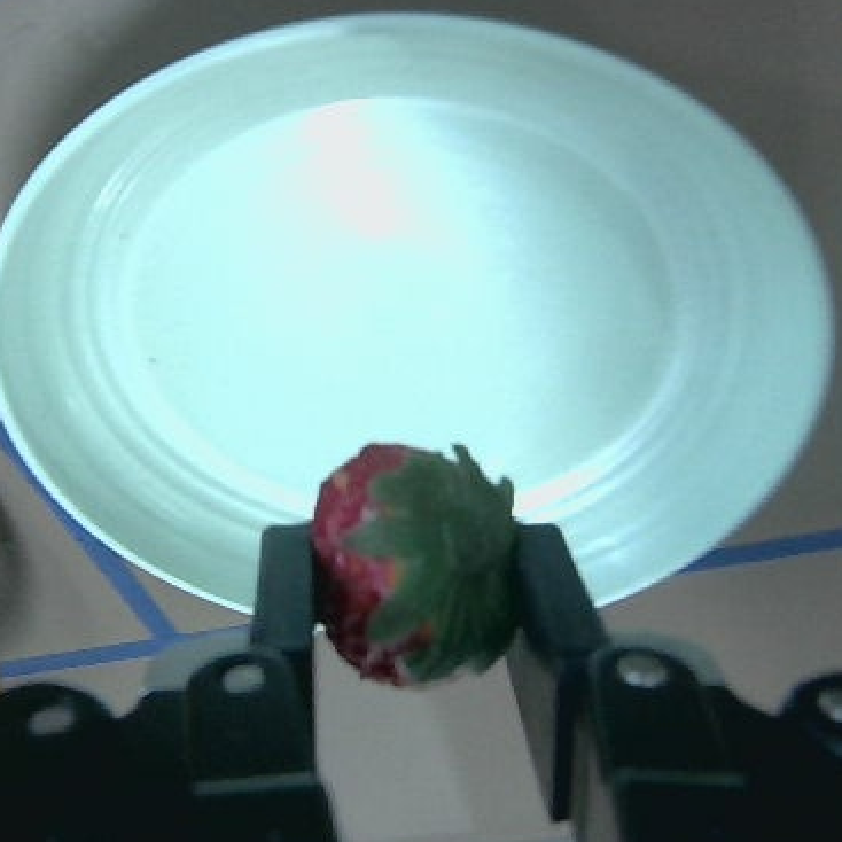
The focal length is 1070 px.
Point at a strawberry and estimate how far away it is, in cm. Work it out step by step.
Position in the image: (409, 526)
Endpoints: (414, 448), (414, 682)
Apparent span = 682 − 448 = 234 px
Physical span ≈ 3.0 cm
Depth = focal length × physical span / apparent span = 1070 × 3.0 / 234 = 13.7 cm
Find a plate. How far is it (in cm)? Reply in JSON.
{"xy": [421, 228], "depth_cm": 24.6}
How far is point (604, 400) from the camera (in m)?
0.28
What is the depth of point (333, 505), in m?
0.14
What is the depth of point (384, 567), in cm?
13.2
